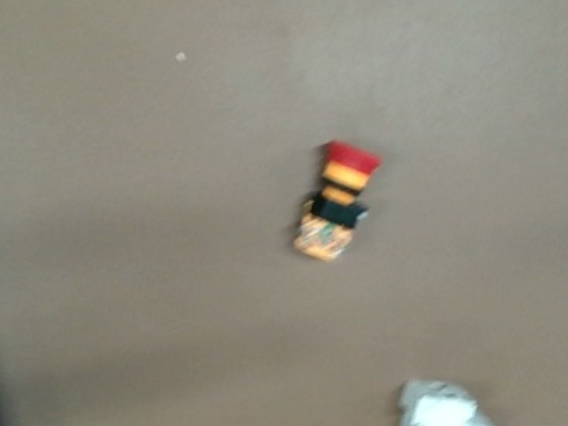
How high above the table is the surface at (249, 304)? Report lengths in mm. 0 millimeters
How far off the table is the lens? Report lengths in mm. 446 millimeters
